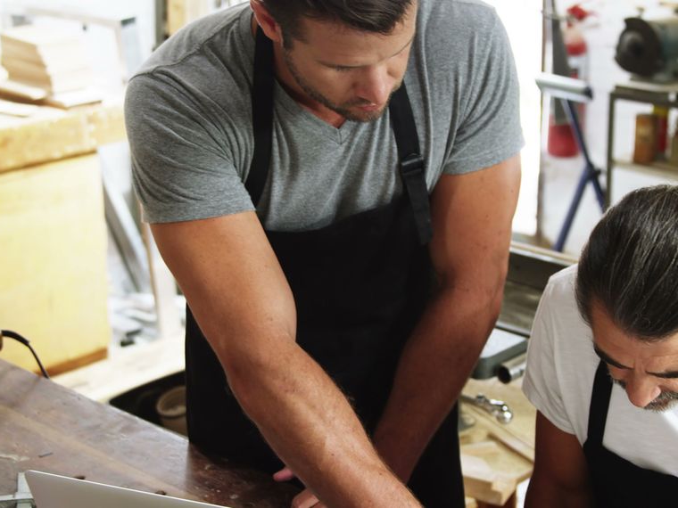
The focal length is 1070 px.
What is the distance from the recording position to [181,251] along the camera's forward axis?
162 cm

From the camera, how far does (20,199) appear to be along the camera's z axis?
329 cm

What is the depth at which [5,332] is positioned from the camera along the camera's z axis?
217 cm

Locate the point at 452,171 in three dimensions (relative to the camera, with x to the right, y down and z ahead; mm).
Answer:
(192, -139, 1803)

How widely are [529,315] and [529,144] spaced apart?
9.10ft

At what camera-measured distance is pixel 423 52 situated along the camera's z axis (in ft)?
5.75

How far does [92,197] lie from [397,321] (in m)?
1.78

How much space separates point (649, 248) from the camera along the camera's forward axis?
4.84 ft

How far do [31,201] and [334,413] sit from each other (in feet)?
6.59

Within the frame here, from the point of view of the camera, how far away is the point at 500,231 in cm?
183

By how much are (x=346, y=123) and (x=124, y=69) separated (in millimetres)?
2452

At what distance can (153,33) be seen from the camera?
5.10 m

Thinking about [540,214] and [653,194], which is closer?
[653,194]

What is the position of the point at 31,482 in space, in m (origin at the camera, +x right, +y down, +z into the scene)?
(-0.42, 0.32, 1.49)

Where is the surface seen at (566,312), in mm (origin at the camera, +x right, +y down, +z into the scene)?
(383, 98, 1797)

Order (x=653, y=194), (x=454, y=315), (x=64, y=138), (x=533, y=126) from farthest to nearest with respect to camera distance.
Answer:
(x=533, y=126) → (x=64, y=138) → (x=454, y=315) → (x=653, y=194)

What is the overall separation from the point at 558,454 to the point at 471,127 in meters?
0.58

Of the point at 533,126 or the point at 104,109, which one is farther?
the point at 533,126

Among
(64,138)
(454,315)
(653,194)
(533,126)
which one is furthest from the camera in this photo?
(533,126)

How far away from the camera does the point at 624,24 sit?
4.26 metres

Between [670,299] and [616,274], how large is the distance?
3.1 inches

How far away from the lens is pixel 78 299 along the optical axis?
3.56m

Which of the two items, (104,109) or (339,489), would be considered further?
(104,109)
